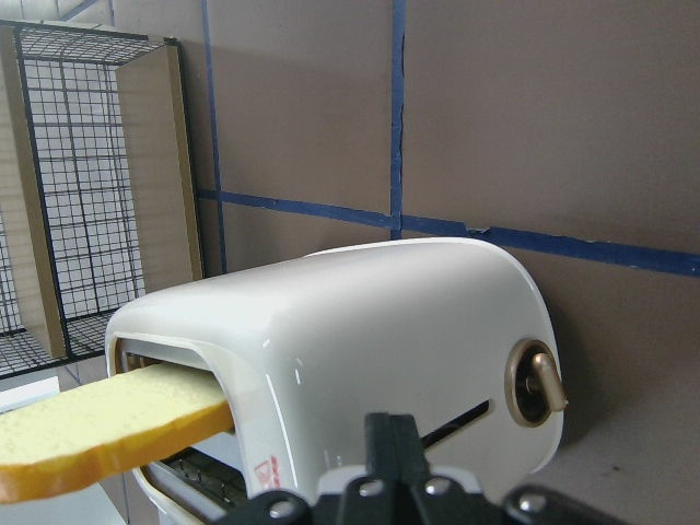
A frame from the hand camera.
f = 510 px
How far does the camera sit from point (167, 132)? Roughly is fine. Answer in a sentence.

From where the picture was taken, point (167, 132) is about 528 millimeters away.

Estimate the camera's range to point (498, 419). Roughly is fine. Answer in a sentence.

Relative to the camera, point (498, 419) sits at a depth of 216 millimeters.

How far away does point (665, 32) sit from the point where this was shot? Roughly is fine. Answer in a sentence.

From the look of it, point (665, 32) is 204 millimeters from the camera.

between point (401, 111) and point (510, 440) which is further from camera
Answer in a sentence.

Comparing point (510, 440) and point (401, 111), the more distant object is point (401, 111).

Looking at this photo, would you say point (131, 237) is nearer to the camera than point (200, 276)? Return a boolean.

False

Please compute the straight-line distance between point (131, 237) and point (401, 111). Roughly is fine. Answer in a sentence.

Point (131, 237) and point (401, 111) sit about 503 millimeters from each other.

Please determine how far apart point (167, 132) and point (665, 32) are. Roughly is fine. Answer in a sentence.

Between point (167, 132) and point (665, 32), the distance is 459 millimeters.

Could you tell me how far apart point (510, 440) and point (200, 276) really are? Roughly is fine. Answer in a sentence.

From point (510, 440) to point (200, 276) it is 414 millimeters.

